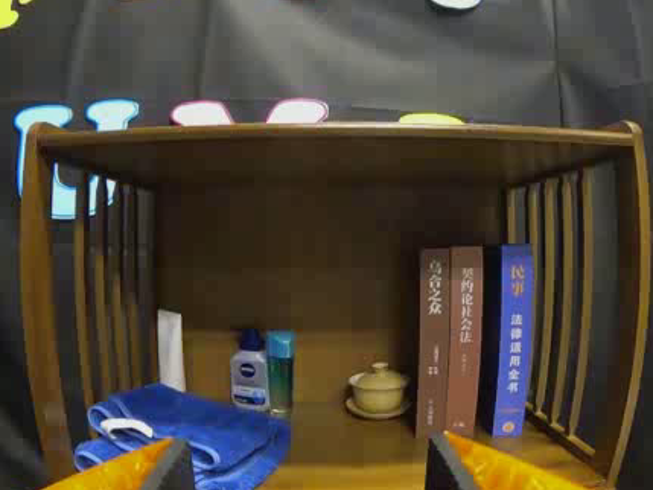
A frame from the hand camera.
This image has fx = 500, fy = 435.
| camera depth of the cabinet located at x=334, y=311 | 28.8 in. |
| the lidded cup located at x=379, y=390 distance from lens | 24.8 in. |
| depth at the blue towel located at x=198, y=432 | 17.8 in. |
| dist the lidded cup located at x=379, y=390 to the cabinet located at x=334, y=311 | 6.2 in. |
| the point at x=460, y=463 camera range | 4.8 in. |
